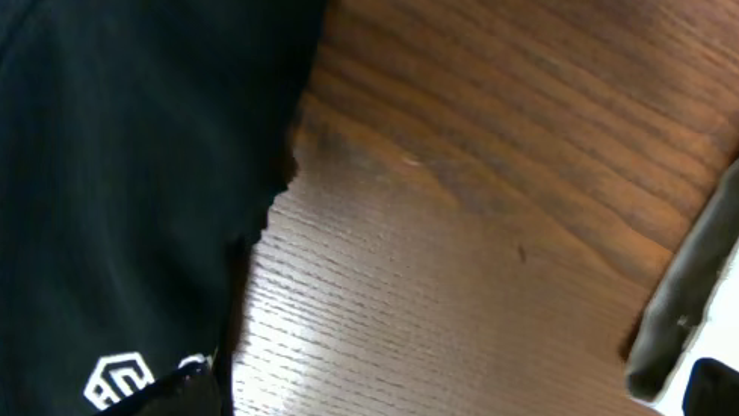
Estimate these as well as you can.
In this image, the depth of the small white logo located at (121, 377) is roughly 17 cm.
Relative to the gripper, the small white logo located at (121, 377) is on the left.
